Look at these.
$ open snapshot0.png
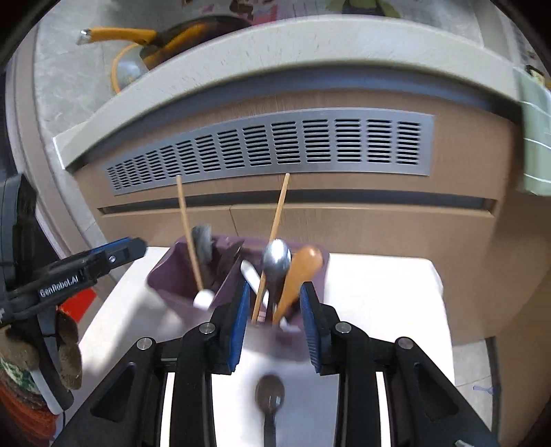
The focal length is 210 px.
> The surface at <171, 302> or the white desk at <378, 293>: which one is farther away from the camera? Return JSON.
{"result": "white desk at <378, 293>"}
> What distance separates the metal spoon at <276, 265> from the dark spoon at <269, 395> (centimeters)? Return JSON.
{"result_cm": 15}
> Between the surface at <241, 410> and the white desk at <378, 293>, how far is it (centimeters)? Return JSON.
{"result_cm": 23}
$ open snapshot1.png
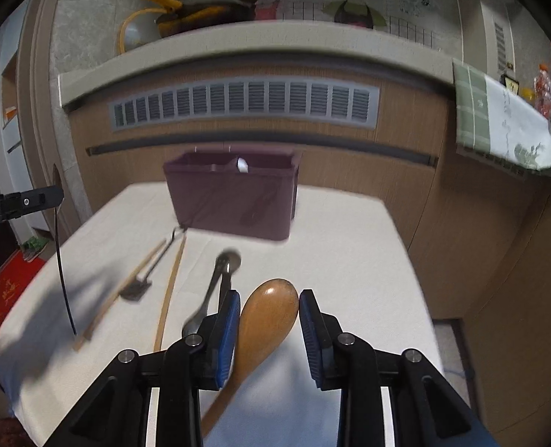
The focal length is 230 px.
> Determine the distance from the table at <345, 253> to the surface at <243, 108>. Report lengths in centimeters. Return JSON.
{"result_cm": 31}
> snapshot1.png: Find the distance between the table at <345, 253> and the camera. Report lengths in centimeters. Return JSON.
{"result_cm": 30}
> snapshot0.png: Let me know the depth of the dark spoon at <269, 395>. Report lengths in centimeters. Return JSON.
{"result_cm": 18}
